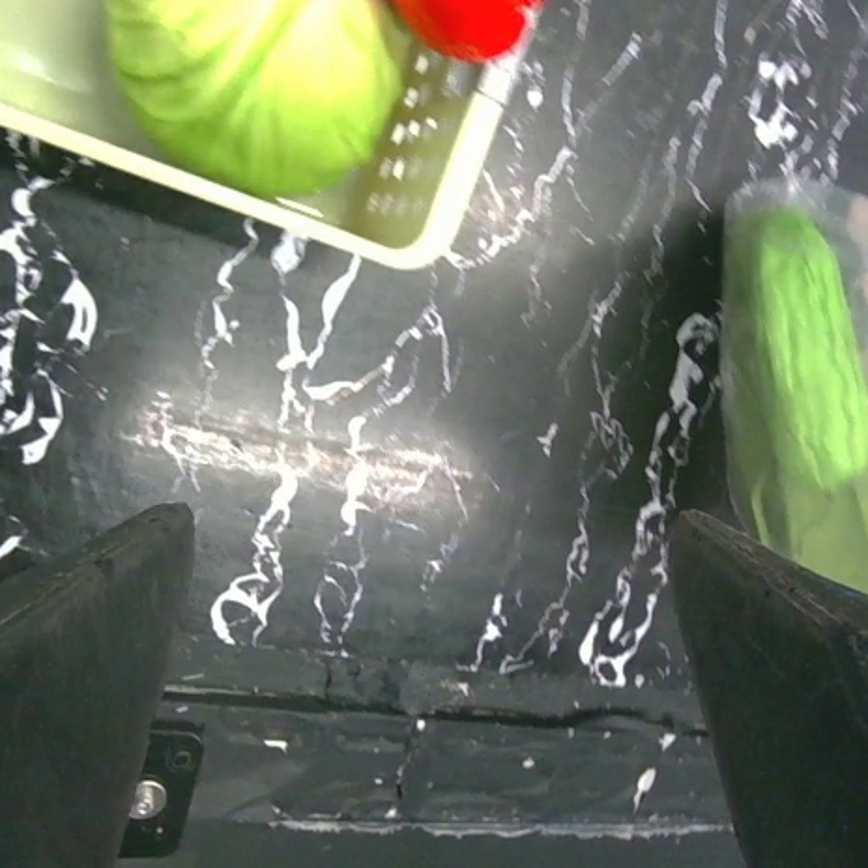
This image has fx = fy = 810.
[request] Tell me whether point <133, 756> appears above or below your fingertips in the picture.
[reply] Below
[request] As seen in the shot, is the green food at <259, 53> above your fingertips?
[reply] Yes
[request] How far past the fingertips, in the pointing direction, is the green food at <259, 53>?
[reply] About 15.6 cm
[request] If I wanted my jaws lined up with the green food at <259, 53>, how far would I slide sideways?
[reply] Left: 5.2 cm
